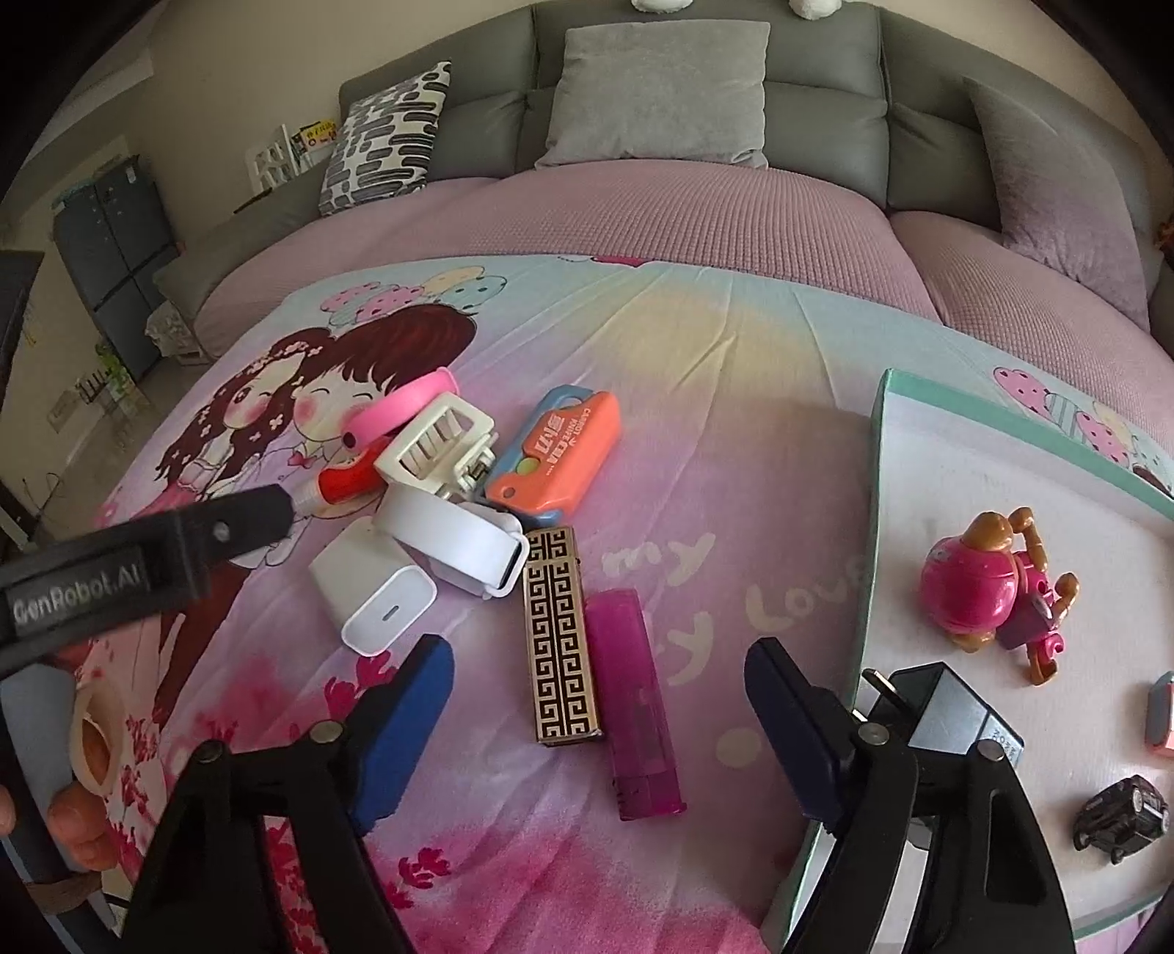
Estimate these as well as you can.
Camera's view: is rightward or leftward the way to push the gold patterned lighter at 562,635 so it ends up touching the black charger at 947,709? rightward
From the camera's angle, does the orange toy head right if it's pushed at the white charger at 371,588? no
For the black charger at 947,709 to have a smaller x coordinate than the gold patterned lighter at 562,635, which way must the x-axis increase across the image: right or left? left
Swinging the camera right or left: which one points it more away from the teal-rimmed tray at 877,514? left
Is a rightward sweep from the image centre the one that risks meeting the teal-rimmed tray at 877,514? yes
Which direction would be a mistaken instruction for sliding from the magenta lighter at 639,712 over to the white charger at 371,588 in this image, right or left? right
